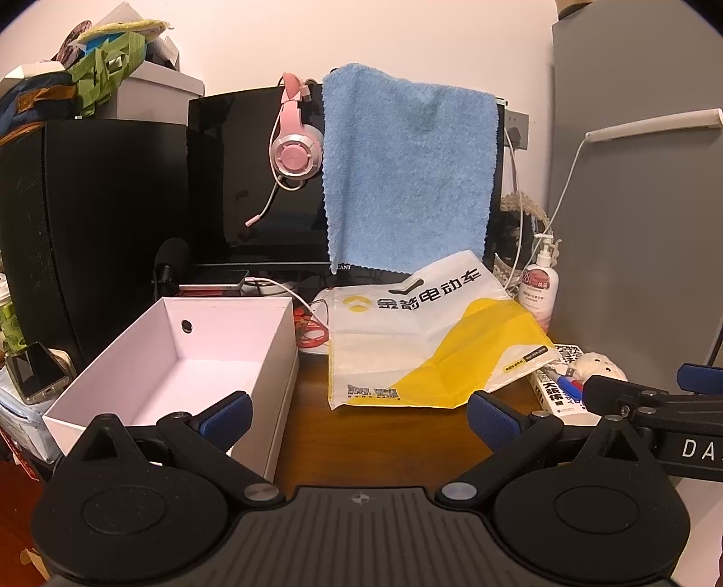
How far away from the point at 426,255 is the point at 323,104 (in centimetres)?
33.1

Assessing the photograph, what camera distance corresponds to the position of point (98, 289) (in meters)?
0.381

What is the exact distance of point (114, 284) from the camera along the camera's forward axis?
1.357 feet

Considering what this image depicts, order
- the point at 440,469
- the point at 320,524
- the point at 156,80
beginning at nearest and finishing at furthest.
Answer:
1. the point at 320,524
2. the point at 440,469
3. the point at 156,80

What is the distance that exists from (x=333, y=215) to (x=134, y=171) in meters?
0.355

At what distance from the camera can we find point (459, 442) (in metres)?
0.364

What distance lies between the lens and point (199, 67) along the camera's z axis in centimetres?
56.5

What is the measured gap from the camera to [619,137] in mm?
350

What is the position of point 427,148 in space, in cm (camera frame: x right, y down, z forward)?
(11.4, -29.1, 53.1)

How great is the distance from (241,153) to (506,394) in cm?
59.6

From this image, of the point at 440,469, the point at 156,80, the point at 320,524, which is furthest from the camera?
the point at 156,80

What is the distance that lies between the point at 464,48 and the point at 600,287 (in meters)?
0.581

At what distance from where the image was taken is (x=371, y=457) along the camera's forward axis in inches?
13.63

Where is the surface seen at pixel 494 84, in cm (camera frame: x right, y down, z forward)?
(29.7, -51.8, 58.0)

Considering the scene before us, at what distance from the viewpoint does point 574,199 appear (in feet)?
1.687

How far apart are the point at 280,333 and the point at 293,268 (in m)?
0.279

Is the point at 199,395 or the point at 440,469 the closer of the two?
the point at 440,469

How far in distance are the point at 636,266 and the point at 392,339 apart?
15.59 inches

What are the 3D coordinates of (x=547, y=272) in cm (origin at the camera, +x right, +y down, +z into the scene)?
(31.9, -7.2, 51.3)

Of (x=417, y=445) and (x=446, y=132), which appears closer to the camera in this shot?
(x=417, y=445)

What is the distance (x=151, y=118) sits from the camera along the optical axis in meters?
0.440

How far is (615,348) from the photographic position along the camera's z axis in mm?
416

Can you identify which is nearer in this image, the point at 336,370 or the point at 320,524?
the point at 320,524
